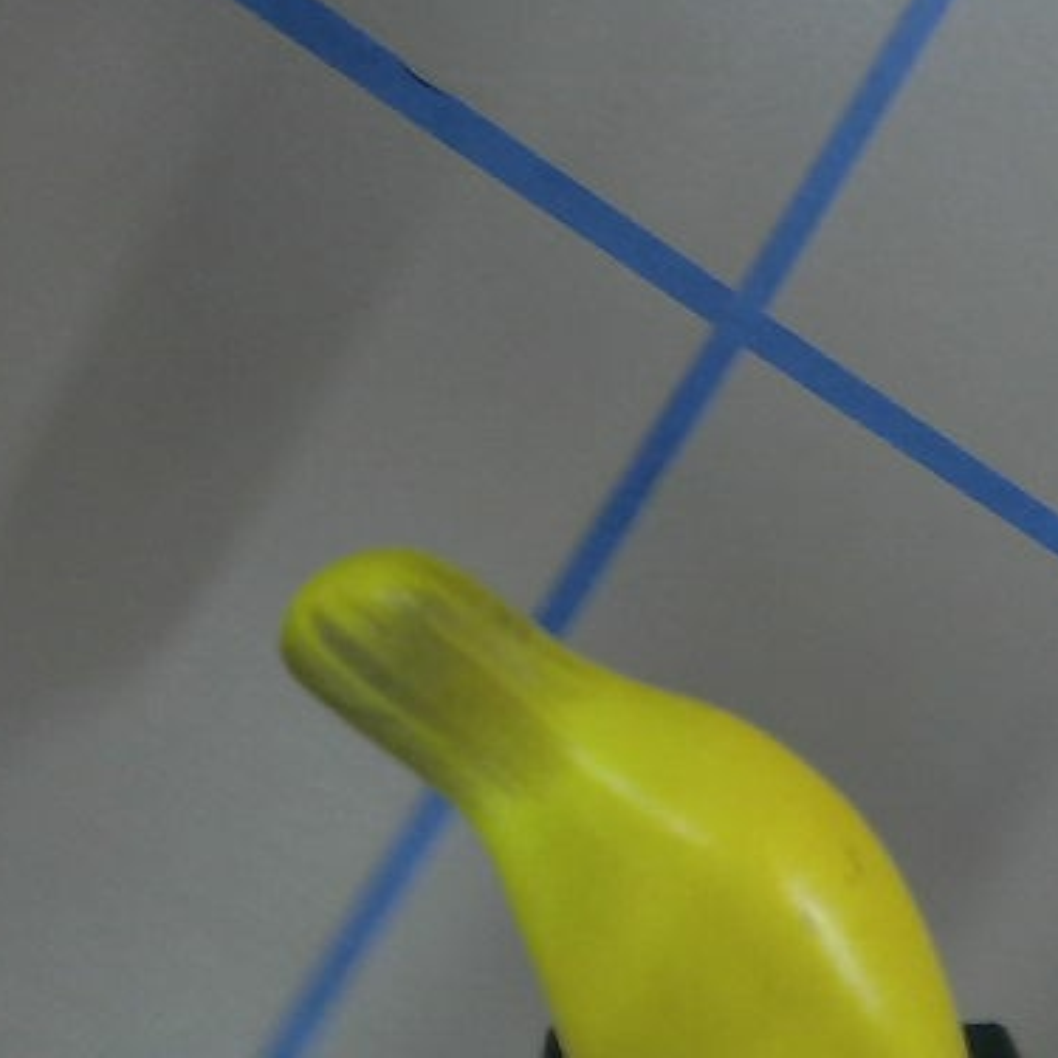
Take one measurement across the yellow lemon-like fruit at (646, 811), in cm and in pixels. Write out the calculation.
Physical size ≈ 3.0 cm
Edge pixels: (513, 907), (759, 731)
Size in the image = √((759 − 513)² + (907 − 731)²) = 302 px
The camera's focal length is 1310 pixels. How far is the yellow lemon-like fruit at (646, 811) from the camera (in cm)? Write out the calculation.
Distance = focal length × physical size ÷ size in the image = 1310 × 3.0 ÷ 302 = 13.0 cm
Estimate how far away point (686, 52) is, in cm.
31.0
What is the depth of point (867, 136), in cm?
33.1
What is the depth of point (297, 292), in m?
0.291
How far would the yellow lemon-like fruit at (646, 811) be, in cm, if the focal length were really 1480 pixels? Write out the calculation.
Distance = focal length × physical size ÷ size in the image = 1480 × 3.0 ÷ 302 = 14.7 cm
